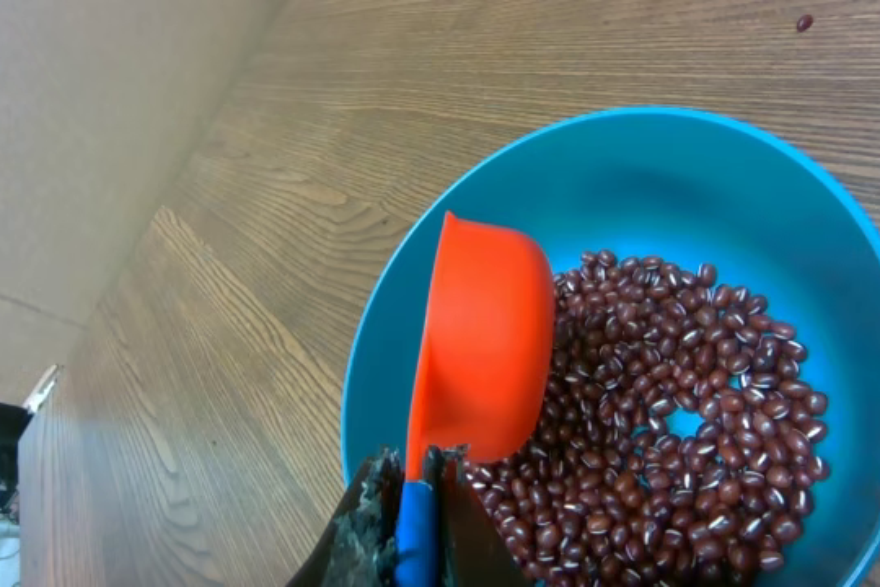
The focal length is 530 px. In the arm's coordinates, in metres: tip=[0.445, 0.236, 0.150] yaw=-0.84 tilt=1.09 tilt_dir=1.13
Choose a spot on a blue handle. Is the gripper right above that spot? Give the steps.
Blue handle: at (419, 519)
Going straight down, the gripper lands at: (617, 531)
Gap right in the picture ≈ 0.012 m, ignoring height (the point only appears left of the landing spot because of the viewpoint)
Gap up in the picture ≈ -0.008 m, ignoring height (the point only appears above the landing spot because of the viewpoint)
Picture right, in the arm's axes = (cos(yaw), sin(yaw)) = (cos(-0.84), sin(-0.84)) = (0.667, -0.745)
Picture up, in the arm's axes = (-sin(yaw), cos(yaw)) = (0.745, 0.667)
Move = gap right × picture right + gap up × picture up = 0.012 × (0.667, -0.745) + (-0.008) × (0.745, 0.667) = (0.002, -0.014) m
New position = tip + move = (0.445, 0.236) + (0.002, -0.014) = (0.447, 0.222) m
Length of the move = √(0.002² + (-0.014)²) = 0.014 m
Lined up (within 0.02 m)? 0.014 < 0.02, so yes
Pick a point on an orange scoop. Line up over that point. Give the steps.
Orange scoop: at (484, 357)
Going straight down, the gripper lands at: (617, 531)
Gap right in the picture ≈ 0.007 m, ignoring height (the point only appears left of the landing spot because of the viewpoint)
Gap up in the picture ≈ 0.027 m
Picture right, in the arm's axes = (cos(yaw), sin(yaw)) = (cos(-0.84), sin(-0.84)) = (0.667, -0.745)
Picture up, in the arm's axes = (-sin(yaw), cos(yaw)) = (0.745, 0.667)
Move = gap right × picture right + gap up × picture up = 0.007 × (0.667, -0.745) + 0.027 × (0.745, 0.667) = (0.025, 0.013) m
New position = tip + move = (0.445, 0.236) + (0.025, 0.013) = (0.470, 0.249) m
Length of the move = √(0.025² + 0.013²) = 0.028 m
Already lined up (within 0.02 m)? 0.028 ≥ 0.02, so no
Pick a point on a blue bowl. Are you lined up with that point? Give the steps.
Blue bowl: at (668, 181)
Going straight down, the gripper lands at: (617, 531)
Gap right in the picture ≈ 0.043 m
Gap up in the picture ≈ 0.106 m
Picture right, in the arm's axes = (cos(yaw), sin(yaw)) = (cos(-0.84), sin(-0.84)) = (0.667, -0.745)
Picture up, in the arm's axes = (-sin(yaw), cos(yaw)) = (0.745, 0.667)
Move = gap right × picture right + gap up × picture up = 0.043 × (0.667, -0.745) + 0.106 × (0.745, 0.667) = (0.108, 0.039) m
New position = tip + move = (0.445, 0.236) + (0.108, 0.039) = (0.553, 0.275) m
Length of the move = √(0.108² + 0.039²) = 0.115 m
Lined up (within 0.02 m)? 0.115 ≥ 0.02, so no
